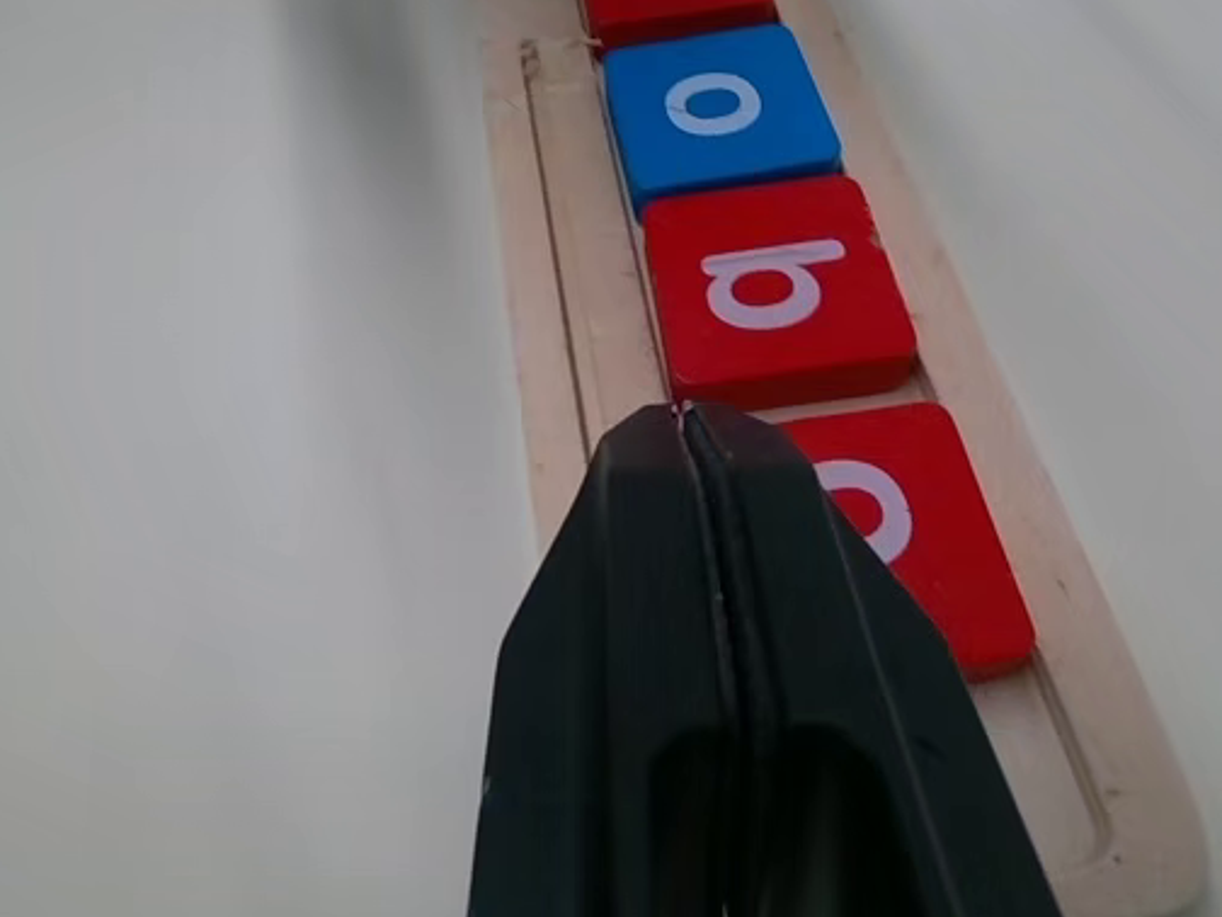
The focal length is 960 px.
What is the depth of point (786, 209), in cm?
12.8
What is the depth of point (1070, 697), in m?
0.101
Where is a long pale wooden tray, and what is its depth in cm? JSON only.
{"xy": [1080, 745], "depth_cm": 9.9}
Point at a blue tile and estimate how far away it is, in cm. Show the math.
Pixel: (714, 110)
Endpoints: (616, 133), (818, 91)
Size in the image = √((818 - 616)² + (133 - 91)²) = 206 px
Real size ≈ 3.1 cm
Distance = focal length × real size / size in the image = 960 × 3.1 / 206 = 14.4 cm
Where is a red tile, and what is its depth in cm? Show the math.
Pixel: (893, 466)
Endpoints: (861, 413), (1028, 655)
Size in the image = √((1028 - 861)² + (655 - 413)²) = 294 px
Real size ≈ 3.0 cm
Distance = focal length × real size / size in the image = 960 × 3.0 / 294 = 9.8 cm
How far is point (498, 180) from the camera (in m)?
0.148
